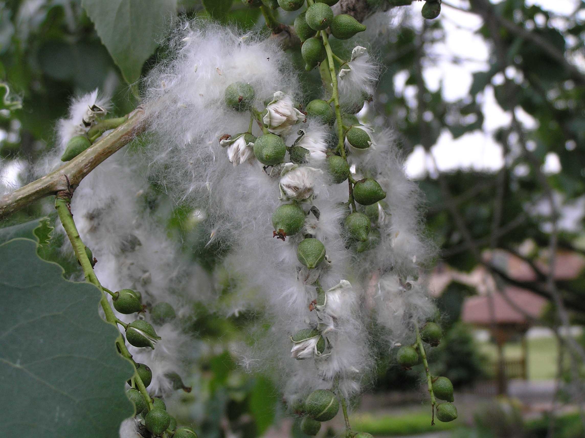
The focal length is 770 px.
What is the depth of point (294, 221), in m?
0.205
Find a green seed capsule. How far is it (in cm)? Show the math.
Location: (288, 220)
Endpoints: (275, 236), (299, 205)
Span in pixels = √((299 - 275)² + (236 - 205)²) = 39 px
Real span ≈ 1.1 cm
Depth = focal length · real span / span in pixels = 770 · 1.1 / 39 = 21.7 cm
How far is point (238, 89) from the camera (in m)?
0.226
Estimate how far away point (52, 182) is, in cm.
22.8
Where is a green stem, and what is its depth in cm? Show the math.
Location: (93, 278)
Endpoints: (57, 195), (149, 408)
Span in pixels = √((149 - 57)² + (408 - 195)²) = 232 px
Real span ≈ 6.5 cm
Depth = focal length · real span / span in pixels = 770 · 6.5 / 232 = 21.6 cm
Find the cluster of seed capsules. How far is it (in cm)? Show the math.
Location: (436, 382)
Endpoints: (417, 336), (450, 420)
Span in pixels = √((450 - 417)² + (420 - 336)²) = 90 px
Real span ≈ 2.7 cm
Depth = focal length · real span / span in pixels = 770 · 2.7 / 90 = 23.1 cm
